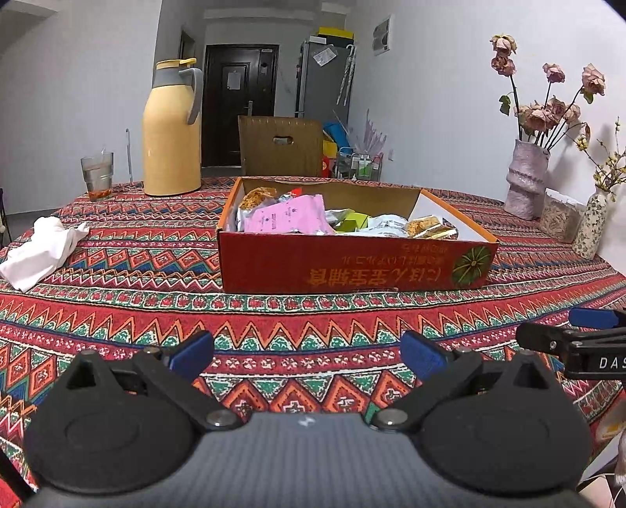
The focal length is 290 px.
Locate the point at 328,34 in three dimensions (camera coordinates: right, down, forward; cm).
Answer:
(22.9, -251.9, 253.1)

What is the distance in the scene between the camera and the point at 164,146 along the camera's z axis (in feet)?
1.750

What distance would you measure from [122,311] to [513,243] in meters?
0.685

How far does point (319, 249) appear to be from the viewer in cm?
27.7

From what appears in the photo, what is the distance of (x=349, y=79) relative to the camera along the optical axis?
2.720m

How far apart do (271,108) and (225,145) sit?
97.4 cm

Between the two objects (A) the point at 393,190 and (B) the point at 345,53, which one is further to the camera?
(B) the point at 345,53

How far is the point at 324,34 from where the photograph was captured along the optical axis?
8.298 ft

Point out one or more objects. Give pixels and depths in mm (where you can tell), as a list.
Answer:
- yellow flask [172,133]: 526 mm
- crumpled white cloth [39,250]
- pink packet [288,219]: 292 mm
- glass [97,176]

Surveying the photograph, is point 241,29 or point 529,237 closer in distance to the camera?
point 529,237

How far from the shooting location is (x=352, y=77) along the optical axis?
8.839 feet

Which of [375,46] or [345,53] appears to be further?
[345,53]

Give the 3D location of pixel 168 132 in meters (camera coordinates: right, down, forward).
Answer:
(-0.294, -0.271, 0.522)

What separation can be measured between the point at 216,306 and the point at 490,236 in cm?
33.5

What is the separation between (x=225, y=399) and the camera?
0.181m

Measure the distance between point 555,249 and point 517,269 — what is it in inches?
11.03

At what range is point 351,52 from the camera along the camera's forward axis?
255.3cm

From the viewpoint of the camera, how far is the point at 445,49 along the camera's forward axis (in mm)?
1154
